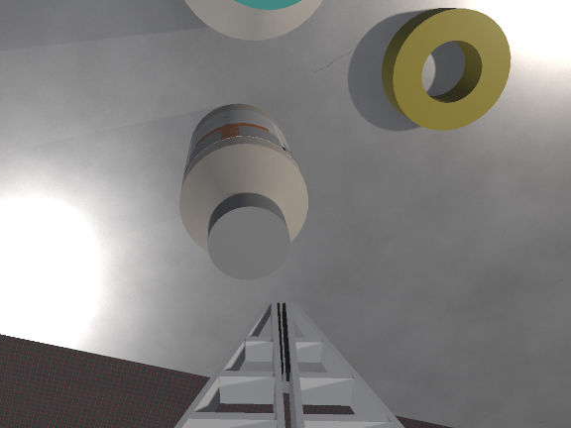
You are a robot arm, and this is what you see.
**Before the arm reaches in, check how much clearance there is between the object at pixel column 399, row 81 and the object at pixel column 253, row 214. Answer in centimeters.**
6.2

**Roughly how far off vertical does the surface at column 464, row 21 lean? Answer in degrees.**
90

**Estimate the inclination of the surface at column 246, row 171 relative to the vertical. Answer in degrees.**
33

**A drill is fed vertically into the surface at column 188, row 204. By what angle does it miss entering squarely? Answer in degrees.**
57

